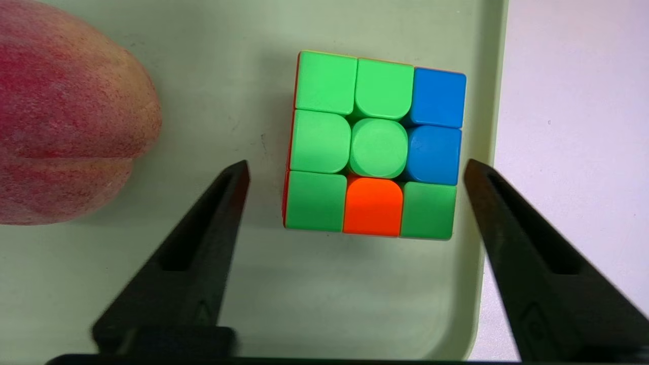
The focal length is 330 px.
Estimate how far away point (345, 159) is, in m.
0.102
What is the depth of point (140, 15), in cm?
14.5
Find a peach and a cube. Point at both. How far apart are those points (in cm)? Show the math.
Peach: at (66, 116), depth ≈ 8.6 cm
Cube: at (375, 144), depth ≈ 10.3 cm
Offset across the image ≈ 8.4 cm
Depth offset = 10.3 - 8.6 = 1.7 cm
Total distance = √(offset across the image² + depth offset²) = √(8.4² + 1.7²) = 8.6 cm
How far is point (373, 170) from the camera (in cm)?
10.3
